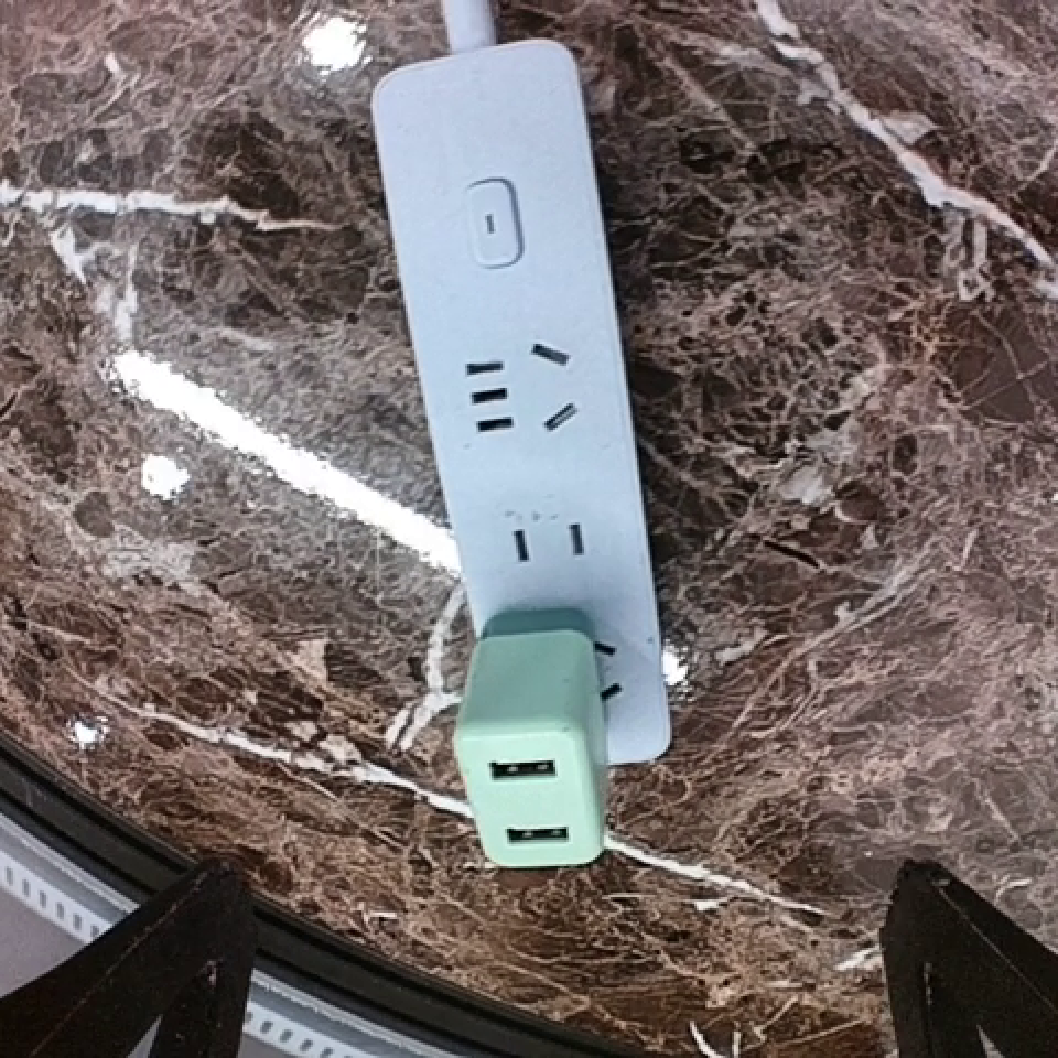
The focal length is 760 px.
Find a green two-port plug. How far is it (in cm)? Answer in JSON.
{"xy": [532, 746], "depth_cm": 13.5}
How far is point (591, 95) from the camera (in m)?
0.16
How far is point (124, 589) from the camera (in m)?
0.22
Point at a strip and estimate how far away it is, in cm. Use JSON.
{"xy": [525, 375], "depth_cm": 15.7}
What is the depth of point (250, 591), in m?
0.21
